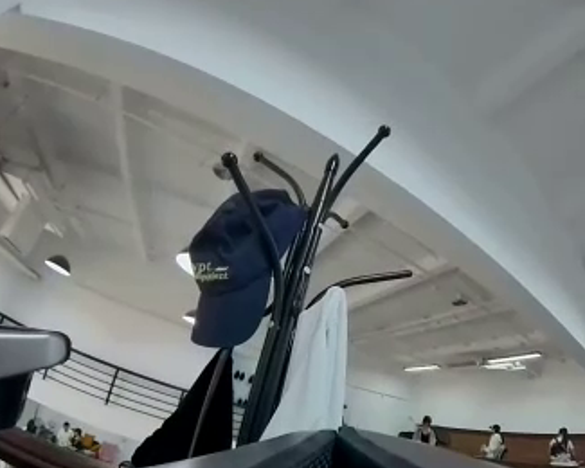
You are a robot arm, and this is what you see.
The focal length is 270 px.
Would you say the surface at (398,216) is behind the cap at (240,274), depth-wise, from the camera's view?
Yes
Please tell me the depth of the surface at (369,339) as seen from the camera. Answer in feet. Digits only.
18.6
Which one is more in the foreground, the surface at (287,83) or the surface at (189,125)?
surface at (287,83)
